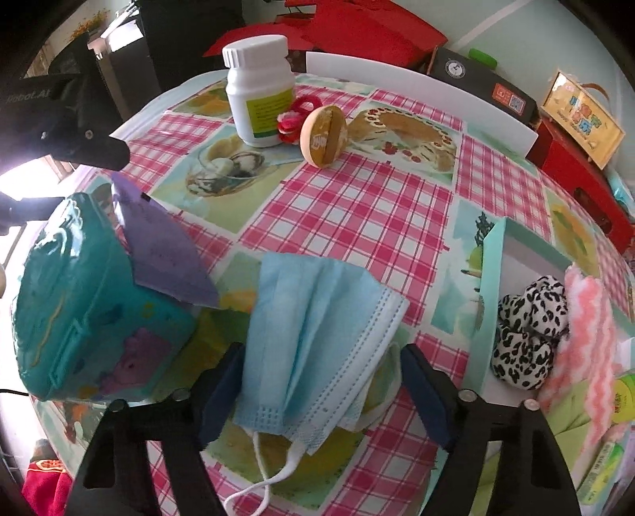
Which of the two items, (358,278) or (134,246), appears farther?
(358,278)

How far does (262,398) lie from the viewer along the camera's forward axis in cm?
9.3

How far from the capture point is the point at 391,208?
16.4cm

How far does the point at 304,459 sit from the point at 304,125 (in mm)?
207

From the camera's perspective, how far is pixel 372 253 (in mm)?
147

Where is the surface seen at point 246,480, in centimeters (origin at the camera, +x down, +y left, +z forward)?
(10.6, 3.9, 9.1)

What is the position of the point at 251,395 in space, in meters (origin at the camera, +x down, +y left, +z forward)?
(0.049, 0.030, 0.094)

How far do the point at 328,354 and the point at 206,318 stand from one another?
74mm

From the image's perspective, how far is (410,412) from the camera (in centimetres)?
10.7

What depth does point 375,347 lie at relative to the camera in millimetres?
105

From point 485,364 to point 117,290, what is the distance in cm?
15.2

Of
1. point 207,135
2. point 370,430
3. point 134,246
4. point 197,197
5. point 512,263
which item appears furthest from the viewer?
point 207,135

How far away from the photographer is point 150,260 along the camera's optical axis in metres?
0.08

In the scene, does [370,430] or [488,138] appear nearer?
[370,430]

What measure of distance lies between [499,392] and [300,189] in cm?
19.2

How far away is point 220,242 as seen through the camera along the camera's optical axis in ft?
0.49

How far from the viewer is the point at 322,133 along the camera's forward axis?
0.508 ft
